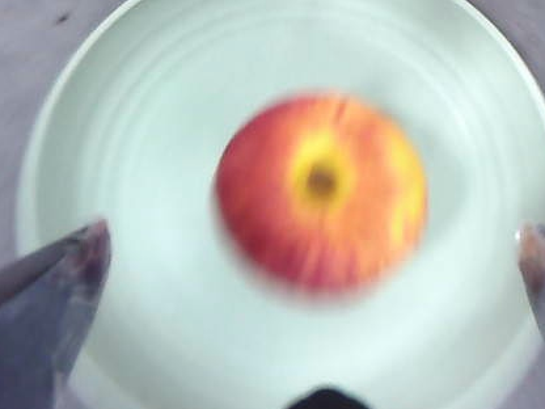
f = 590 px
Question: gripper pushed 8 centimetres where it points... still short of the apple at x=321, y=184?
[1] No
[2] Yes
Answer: [1]

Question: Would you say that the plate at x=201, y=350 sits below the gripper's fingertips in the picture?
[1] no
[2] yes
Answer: [2]

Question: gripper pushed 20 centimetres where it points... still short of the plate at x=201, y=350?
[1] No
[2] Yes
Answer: [1]

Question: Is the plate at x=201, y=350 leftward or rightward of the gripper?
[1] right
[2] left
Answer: [2]

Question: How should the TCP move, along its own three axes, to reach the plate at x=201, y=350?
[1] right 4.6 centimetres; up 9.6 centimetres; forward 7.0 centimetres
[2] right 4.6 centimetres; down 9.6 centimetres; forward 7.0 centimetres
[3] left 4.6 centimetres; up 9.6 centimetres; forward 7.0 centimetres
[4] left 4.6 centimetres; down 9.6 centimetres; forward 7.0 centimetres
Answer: [4]

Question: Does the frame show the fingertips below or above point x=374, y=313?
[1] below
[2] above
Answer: [2]

